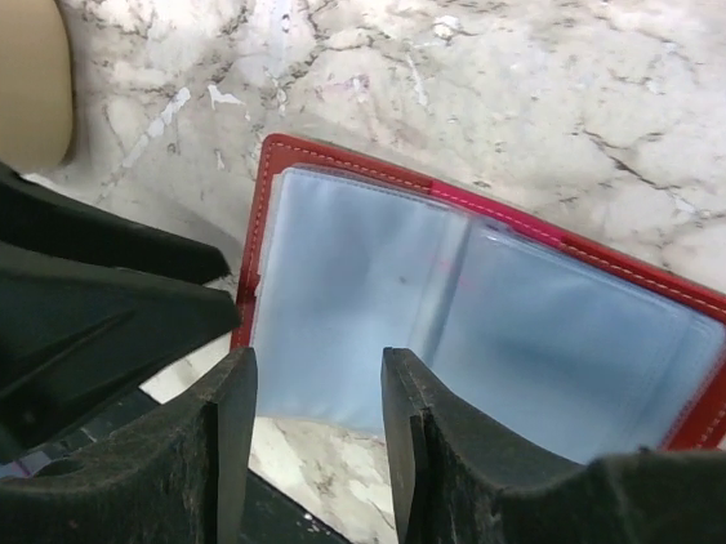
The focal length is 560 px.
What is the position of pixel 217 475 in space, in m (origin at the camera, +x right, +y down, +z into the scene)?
(-0.026, 0.037, 0.099)

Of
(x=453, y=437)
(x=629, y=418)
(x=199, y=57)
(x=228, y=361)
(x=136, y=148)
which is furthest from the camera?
(x=136, y=148)

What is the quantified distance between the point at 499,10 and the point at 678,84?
1.98 inches

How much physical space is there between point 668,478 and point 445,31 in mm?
156

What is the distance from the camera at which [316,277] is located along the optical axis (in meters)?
0.188

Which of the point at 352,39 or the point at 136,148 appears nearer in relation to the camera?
the point at 352,39

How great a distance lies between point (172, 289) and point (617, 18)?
14.7 cm

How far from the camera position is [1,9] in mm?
233

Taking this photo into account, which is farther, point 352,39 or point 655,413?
point 352,39

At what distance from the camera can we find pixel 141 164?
261 millimetres

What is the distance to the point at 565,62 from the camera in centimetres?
15.0

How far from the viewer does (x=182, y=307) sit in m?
0.180

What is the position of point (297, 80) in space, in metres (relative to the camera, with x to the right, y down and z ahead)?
(-0.023, -0.068, 0.199)

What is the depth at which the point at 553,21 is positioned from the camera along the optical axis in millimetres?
149

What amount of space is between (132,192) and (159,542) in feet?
0.761

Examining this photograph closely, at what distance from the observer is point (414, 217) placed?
173mm

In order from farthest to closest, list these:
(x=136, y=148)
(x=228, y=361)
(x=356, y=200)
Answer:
1. (x=136, y=148)
2. (x=356, y=200)
3. (x=228, y=361)

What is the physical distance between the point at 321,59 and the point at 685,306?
0.439 ft

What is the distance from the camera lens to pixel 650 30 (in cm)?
13.8

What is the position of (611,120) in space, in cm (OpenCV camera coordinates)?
(6.4, -3.9, 14.8)

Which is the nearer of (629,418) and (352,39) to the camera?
(629,418)

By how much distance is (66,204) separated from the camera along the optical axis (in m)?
0.196

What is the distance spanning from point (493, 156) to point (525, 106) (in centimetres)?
1.6
